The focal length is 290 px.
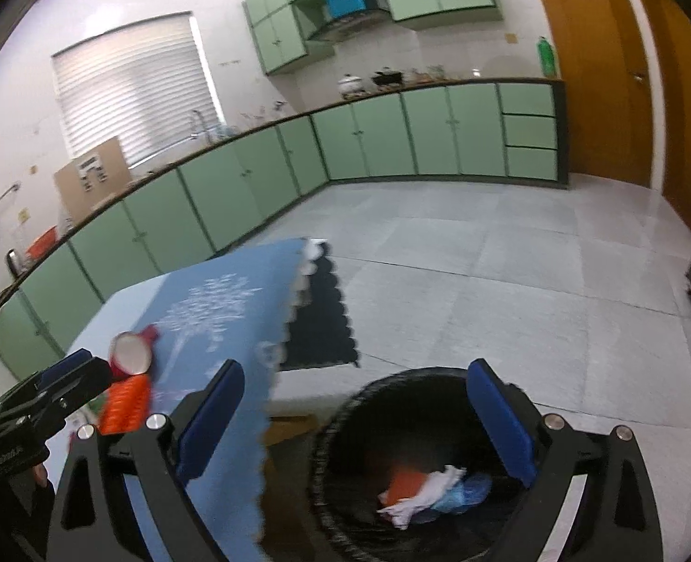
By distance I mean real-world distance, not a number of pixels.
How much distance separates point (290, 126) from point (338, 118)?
1.363ft

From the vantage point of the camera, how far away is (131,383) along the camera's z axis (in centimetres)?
23.1

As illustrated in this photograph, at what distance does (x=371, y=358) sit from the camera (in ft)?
2.877

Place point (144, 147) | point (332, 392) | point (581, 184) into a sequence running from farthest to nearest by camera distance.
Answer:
point (144, 147) > point (581, 184) > point (332, 392)

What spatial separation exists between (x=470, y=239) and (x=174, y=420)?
138.2cm

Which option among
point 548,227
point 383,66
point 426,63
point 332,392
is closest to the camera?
point 332,392

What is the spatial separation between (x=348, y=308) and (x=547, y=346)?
2.415 ft

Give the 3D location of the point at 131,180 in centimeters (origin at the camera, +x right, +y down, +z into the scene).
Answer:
(-145.9, -68.0, 144.5)

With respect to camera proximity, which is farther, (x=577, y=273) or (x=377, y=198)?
(x=377, y=198)

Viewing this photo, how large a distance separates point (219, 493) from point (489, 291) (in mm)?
1018

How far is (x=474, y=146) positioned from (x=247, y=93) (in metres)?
2.165

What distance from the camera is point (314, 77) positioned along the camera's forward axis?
2.519 m

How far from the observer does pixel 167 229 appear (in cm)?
157.0

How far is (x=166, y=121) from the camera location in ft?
5.764

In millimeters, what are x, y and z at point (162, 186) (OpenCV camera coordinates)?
(-1172, -604, 1474)

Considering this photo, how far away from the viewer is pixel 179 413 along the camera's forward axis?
7.3cm

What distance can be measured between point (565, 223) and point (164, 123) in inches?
114.42

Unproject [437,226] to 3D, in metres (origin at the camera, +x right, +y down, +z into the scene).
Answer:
(0.489, -0.291, 1.451)

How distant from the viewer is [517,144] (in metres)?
1.494

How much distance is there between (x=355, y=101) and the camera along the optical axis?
6.555 feet

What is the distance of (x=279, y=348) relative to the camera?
324 millimetres

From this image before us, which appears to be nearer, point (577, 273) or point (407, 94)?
point (577, 273)

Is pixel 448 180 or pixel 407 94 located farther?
pixel 448 180
